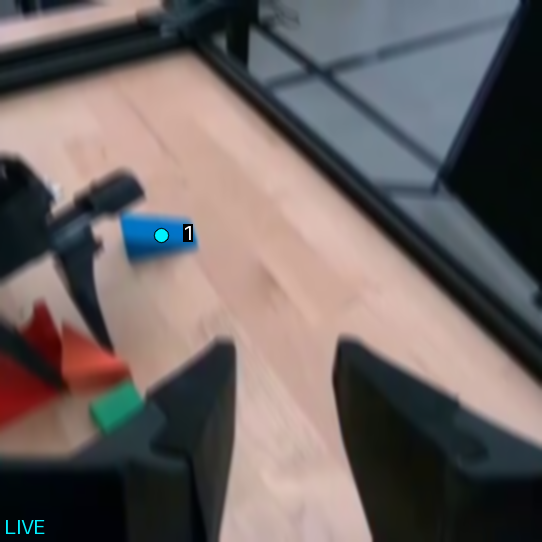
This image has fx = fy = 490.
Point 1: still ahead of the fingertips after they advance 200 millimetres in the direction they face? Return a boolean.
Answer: True
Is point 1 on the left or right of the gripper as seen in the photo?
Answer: Left
